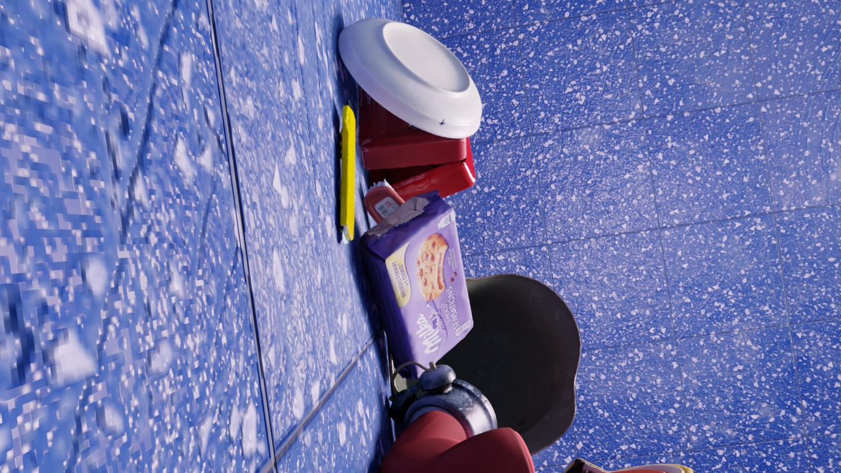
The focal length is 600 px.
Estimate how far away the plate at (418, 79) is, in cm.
65.9
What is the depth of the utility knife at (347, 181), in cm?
52.8
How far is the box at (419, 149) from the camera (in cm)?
74.7
